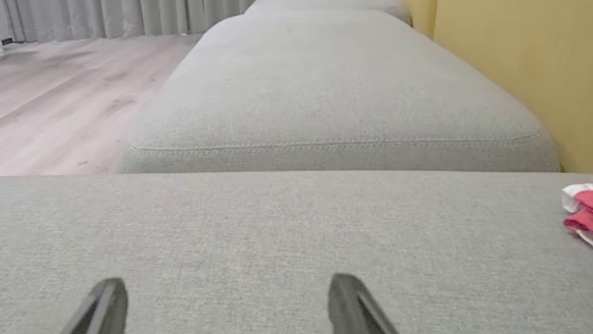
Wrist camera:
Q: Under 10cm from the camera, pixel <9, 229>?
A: no
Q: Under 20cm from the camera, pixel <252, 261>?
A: no
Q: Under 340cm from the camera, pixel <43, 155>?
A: yes
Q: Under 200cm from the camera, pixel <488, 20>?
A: yes
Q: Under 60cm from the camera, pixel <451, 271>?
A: yes
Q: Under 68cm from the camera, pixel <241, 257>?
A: yes
